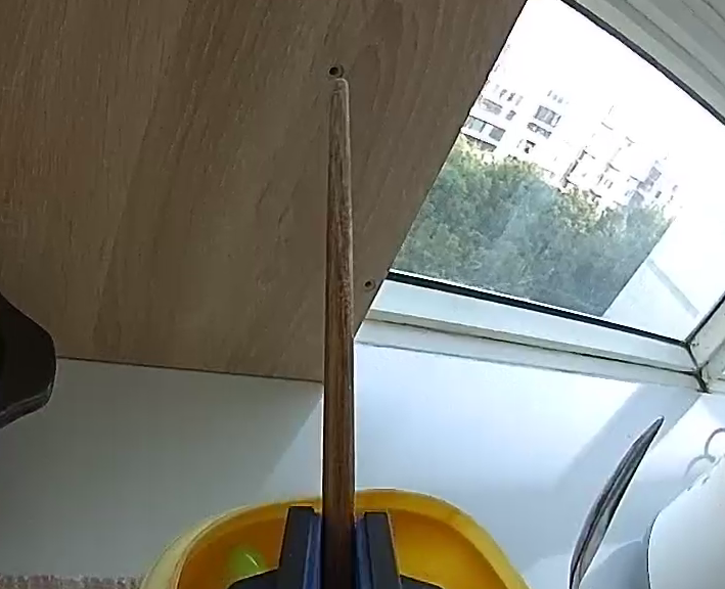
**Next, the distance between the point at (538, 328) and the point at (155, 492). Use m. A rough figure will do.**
0.45 m

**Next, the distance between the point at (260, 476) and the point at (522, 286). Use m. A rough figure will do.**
0.38 m

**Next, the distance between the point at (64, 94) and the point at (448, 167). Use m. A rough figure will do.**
0.32 m

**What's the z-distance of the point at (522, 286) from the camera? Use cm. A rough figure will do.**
63 cm

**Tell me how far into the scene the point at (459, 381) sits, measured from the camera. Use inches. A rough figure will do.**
21 in

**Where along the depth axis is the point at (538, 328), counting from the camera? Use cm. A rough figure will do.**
64 cm

